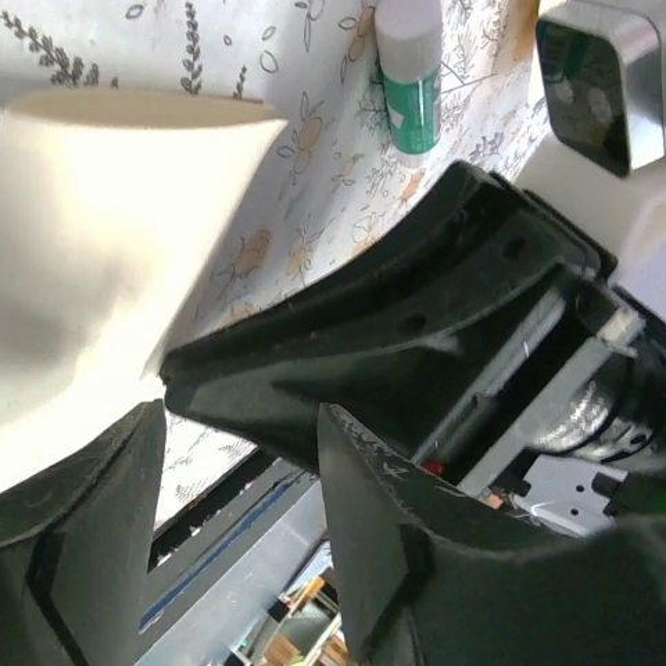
the glue stick horizontal side vs hand: Right
jaw tips to the glue stick forward along the approach axis: 4.1 inches
